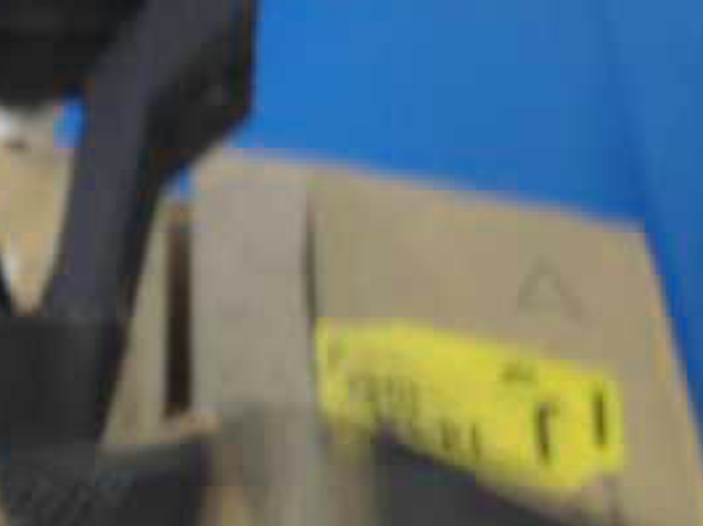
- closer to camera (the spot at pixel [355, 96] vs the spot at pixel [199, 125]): spot at pixel [199, 125]
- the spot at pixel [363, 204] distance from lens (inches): 14.0
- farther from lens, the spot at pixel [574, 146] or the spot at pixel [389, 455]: spot at pixel [574, 146]
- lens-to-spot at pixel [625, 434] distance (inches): 13.0
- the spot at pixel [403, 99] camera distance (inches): 22.7
